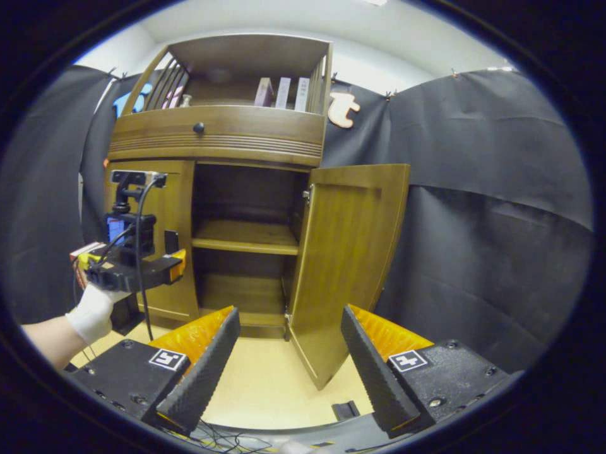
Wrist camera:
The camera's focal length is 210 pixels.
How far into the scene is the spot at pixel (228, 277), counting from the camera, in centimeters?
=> 76.2
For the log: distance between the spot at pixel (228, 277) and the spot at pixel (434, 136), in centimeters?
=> 112.8
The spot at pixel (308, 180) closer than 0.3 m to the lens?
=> Nope
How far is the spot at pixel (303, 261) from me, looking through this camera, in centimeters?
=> 45.7
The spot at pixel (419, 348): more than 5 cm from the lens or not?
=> Yep
